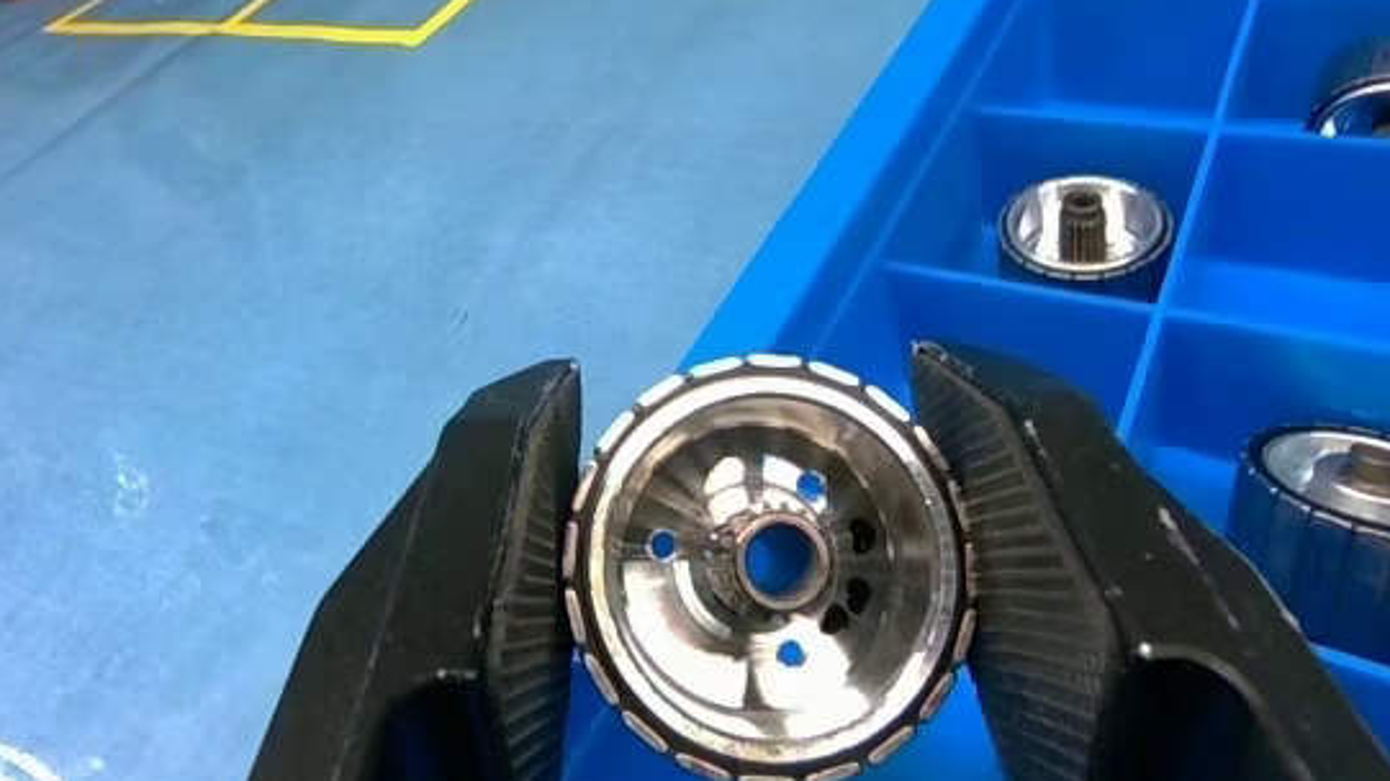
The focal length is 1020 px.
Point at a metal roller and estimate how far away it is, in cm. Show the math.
Location: (730, 653)
Edge pixels: (565, 600), (968, 546)
Apparent size = √((968 − 565)² + (600 − 546)²) = 407 px
Physical size ≈ 3.5 cm
Depth = focal length × physical size / apparent size = 1020 × 3.5 / 407 = 8.8 cm
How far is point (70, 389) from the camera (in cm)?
35.9
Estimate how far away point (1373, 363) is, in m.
0.159
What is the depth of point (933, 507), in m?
0.087
